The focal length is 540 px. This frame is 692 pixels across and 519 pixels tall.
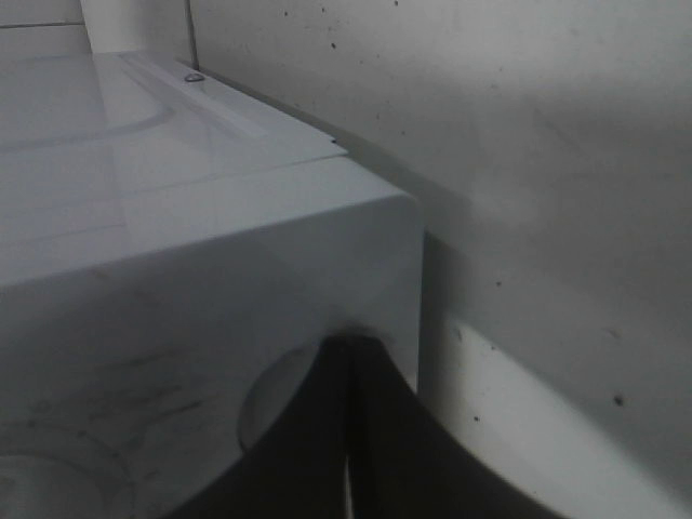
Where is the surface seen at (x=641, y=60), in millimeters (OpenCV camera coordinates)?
(47, -28, 86)

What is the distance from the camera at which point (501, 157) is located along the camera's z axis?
118 mm

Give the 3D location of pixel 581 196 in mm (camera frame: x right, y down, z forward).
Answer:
(44, -8, 102)

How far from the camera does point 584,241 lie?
0.338 feet

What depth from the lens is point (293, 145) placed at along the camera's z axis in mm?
149

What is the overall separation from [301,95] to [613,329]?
0.471ft

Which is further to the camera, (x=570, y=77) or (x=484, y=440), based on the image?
(x=484, y=440)

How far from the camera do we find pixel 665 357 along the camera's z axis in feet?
0.305

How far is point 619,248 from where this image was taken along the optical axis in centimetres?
9.7

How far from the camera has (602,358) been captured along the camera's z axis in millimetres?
105

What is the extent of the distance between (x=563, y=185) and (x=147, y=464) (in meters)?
0.096

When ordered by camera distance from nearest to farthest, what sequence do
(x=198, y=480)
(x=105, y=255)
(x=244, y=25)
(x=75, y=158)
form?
(x=105, y=255) → (x=198, y=480) → (x=75, y=158) → (x=244, y=25)

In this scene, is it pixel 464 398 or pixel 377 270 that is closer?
pixel 377 270

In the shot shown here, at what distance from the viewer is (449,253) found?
0.142m

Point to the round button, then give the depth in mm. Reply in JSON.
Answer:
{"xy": [271, 401], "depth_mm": 114}

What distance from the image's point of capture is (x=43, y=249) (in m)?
0.091

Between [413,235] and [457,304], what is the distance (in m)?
0.035
